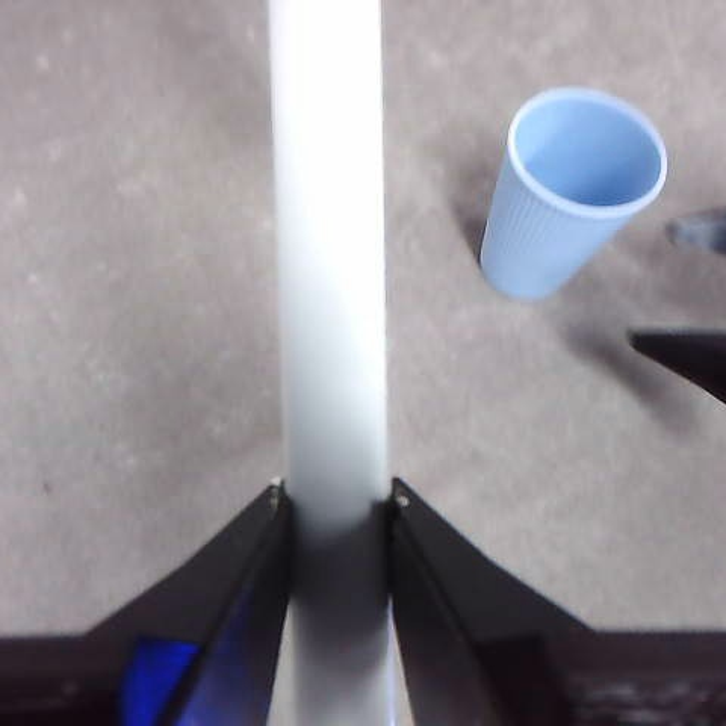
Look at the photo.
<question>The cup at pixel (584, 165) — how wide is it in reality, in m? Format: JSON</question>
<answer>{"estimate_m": 0.072}</answer>
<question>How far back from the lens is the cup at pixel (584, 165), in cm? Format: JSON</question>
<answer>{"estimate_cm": 40.6}</answer>
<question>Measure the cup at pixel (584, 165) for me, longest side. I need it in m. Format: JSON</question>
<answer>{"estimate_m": 0.116}</answer>
